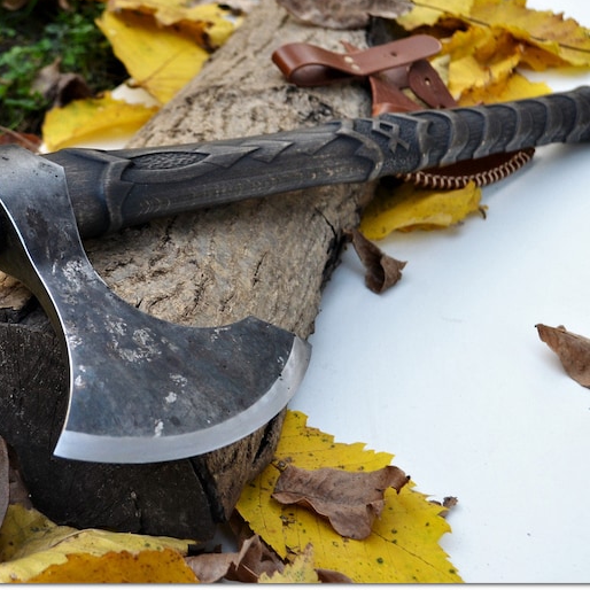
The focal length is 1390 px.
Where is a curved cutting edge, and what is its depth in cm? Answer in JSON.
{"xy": [194, 437], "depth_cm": 62.7}
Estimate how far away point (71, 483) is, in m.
0.669
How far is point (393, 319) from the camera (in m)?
0.819
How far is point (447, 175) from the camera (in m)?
0.911
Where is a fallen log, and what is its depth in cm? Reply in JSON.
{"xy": [175, 288], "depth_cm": 71.0}
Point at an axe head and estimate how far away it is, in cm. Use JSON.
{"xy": [113, 335], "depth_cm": 65.5}
